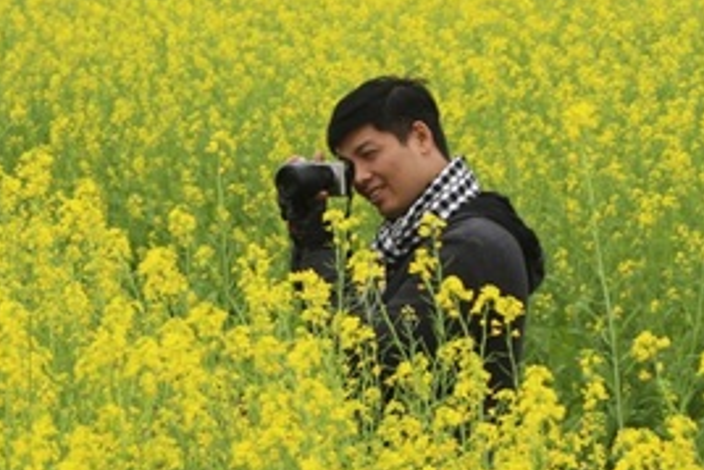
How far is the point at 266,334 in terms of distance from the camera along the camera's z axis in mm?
5465

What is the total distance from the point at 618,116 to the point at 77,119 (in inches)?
85.8

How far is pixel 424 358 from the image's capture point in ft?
18.4

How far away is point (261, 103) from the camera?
10.4 metres

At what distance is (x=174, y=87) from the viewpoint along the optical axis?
423 inches

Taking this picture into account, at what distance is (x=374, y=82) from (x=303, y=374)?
1.33 m

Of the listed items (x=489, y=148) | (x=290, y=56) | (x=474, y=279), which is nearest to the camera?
(x=474, y=279)

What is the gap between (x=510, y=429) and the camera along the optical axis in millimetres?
4979

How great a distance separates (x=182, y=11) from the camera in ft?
42.5

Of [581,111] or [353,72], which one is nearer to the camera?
[581,111]

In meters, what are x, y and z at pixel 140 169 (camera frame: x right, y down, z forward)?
(-0.72, -0.22, 9.14)

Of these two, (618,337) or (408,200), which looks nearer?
(408,200)

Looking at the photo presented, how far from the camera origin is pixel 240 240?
320 inches

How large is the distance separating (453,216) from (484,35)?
5.71m

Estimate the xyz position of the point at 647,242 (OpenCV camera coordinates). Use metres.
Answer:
(0.87, 0.02, 7.93)

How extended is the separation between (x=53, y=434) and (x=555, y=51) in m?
6.25

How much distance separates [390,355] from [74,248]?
0.93 m

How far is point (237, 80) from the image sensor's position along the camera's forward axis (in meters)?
10.8

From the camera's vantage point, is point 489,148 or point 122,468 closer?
point 122,468

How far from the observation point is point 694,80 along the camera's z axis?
9939mm

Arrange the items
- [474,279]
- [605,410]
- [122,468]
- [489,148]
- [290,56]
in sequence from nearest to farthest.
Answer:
[122,468], [474,279], [605,410], [489,148], [290,56]

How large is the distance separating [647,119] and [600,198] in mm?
1568

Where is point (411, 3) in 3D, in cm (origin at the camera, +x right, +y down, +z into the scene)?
(30, -117, 1356)
